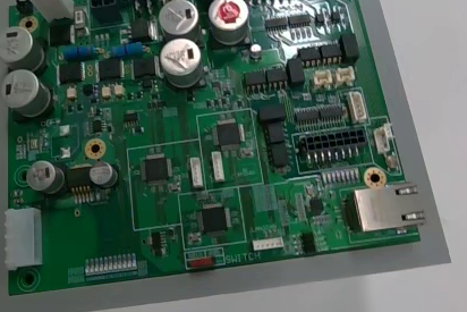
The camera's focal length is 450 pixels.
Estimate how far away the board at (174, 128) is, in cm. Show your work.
Actual size ≈ 16.9 cm
Edges: (8, 150), (385, 101)
Apparent size = √((385 - 8)² + (150 - 101)²) = 380 px
Distance from the camera = focal length · actual size / apparent size = 450 · 16.9 / 380 = 20.0 cm
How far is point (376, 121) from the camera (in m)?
0.192
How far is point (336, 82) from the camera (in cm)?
19.6
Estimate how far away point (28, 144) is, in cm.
20.2
